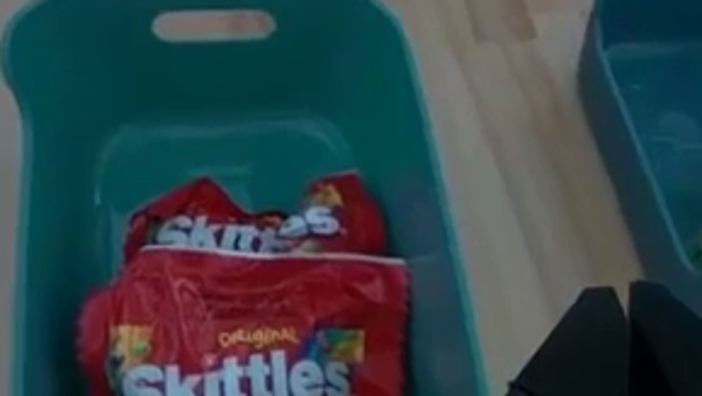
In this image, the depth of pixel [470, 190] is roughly 27.5 cm.
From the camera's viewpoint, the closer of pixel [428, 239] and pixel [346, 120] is pixel [428, 239].
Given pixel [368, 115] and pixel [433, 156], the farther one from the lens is pixel [368, 115].
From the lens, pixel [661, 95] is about 29.9 cm away.
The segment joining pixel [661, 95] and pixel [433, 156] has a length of 13.5 cm.
